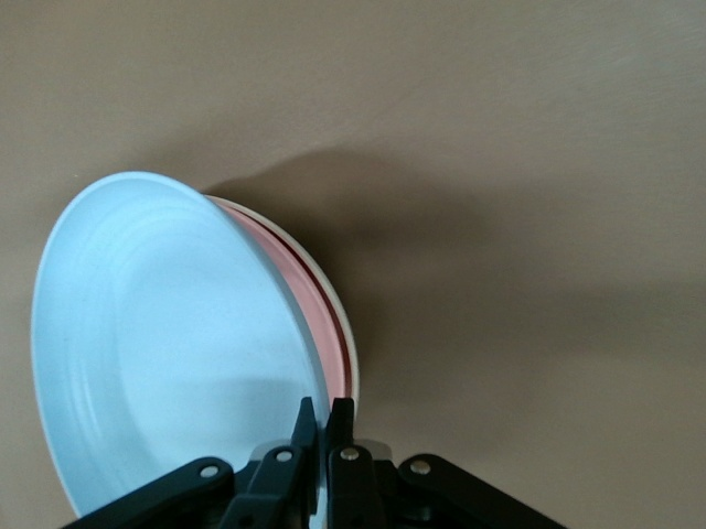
The image puts the surface at (567, 194) at a depth of 7.6 in.
The surface at (286, 218) sits 9.8 in from the camera.
Out of the surface at (597, 335) and the surface at (343, 204), closest to the camera is the surface at (597, 335).
The range from the camera to the surface at (664, 298) is 7.4 in.
